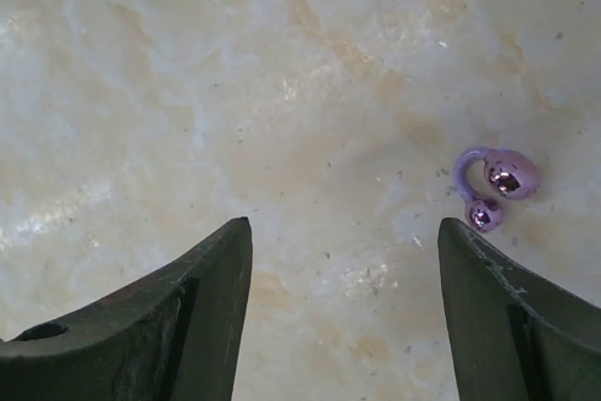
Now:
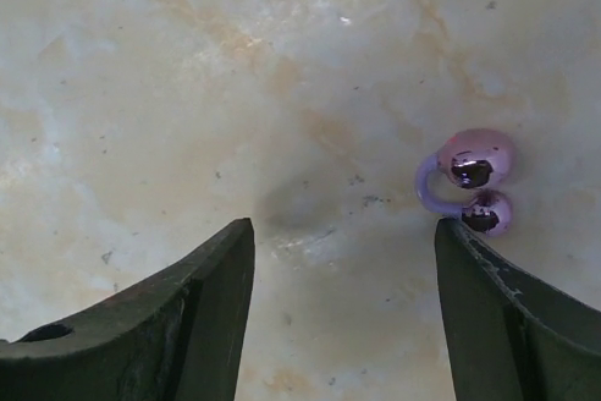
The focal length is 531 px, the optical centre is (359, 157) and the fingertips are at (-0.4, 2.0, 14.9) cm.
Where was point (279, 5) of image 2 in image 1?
[391, 31]
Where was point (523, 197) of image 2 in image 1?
[579, 193]
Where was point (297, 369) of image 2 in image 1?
[378, 337]
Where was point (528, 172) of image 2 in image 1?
[585, 172]
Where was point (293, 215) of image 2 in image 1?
[387, 200]
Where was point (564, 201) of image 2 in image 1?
out of view
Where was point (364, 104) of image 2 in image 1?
[452, 110]
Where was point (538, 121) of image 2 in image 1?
[595, 128]
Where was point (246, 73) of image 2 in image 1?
[359, 83]
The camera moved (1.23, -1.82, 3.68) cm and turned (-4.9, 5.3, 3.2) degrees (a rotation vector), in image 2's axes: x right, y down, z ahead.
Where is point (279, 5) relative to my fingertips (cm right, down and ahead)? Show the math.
Same point in image 1: (391, 31)
Lens distortion: small
Corrected for the turn = (391, 31) rotated by (4.9, -5.3, -3.2) degrees = (333, -18)
Disparity in x = 333 - 279 = 54 px
Pixels from centre = 333 - 359 = -26 px
Depth = (focal length * move right - pixels from centre * move ahead) / disparity = (531 * 1.23 - (-26) * 3.68) / 54 = (653.13 - (-95.68)) / 54 = 748.81 / 54 = 13.9 cm
Right of the camera = (x - centre x) * depth / focal length = (279 - 359) * 13.9 / 531 = -2.1 cm
Down from the camera = (y - centre y) * depth / focal length = (5 - 157) * 13.9 / 531 = -4.0 cm
From the fingertips = (right, down, depth) - fingertips = (-2.1, -4.0, 13.9) - (-0.4, 2.0, 14.9) = (-1.7, -6.0, -1.0) cm
Between the fingers? no
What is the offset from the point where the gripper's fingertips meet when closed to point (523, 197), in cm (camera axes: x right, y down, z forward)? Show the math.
Same point in image 1: (579, 193)
Lens distortion: small
Corrected for the turn = (579, 193) rotated by (4.9, -5.3, -3.2) degrees = (524, 137)
Disparity in y = 137 - 197 = -60 px
Pixels from centre = 137 - 157 = -20 px
Depth = (focal length * move down - pixels from centre * move ahead) / disparity = (531 * (-1.82) - (-20) * 3.68) / (-60) = (-966.42 - (-73.6)) / (-60) = -892.82 / (-60) = 14.9 cm
Right of the camera = (x - centre x) * depth / focal length = (523 - 359) * 14.9 / 531 = 4.6 cm
Down from the camera = (y - centre y) * depth / focal length = (197 - 157) * 14.9 / 531 = 1.1 cm
From the fingertips = (right, down, depth) - fingertips = (4.6, 1.1, 14.9) - (-0.4, 2.0, 14.9) = (5.0, -0.9, 0.0) cm
Between the fingers? no
